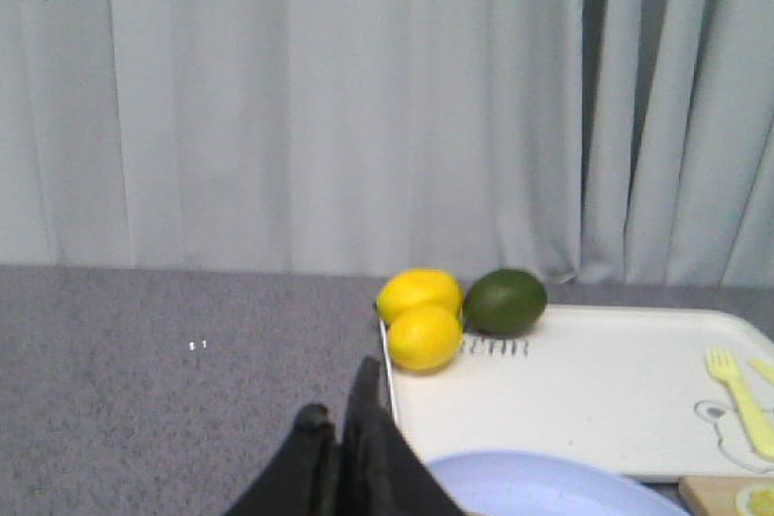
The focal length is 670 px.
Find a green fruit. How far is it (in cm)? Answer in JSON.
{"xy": [505, 302], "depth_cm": 64.1}
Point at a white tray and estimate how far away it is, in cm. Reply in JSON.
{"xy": [606, 387], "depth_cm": 60.5}
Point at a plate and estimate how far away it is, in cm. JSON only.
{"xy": [541, 489], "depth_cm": 45.3}
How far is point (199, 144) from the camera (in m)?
0.72
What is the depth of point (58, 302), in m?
0.70
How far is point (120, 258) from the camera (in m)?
0.78
